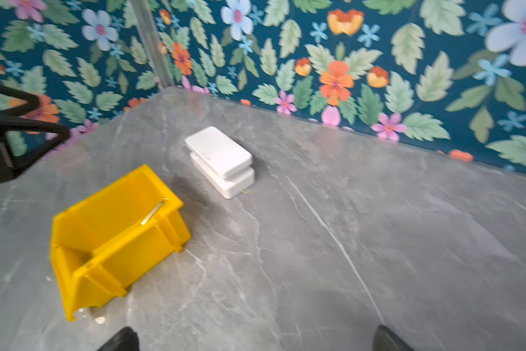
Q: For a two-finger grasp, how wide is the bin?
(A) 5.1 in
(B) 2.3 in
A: (A) 5.1 in
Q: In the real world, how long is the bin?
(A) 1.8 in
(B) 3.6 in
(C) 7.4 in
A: (C) 7.4 in
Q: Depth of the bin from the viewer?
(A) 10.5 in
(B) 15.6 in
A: (A) 10.5 in
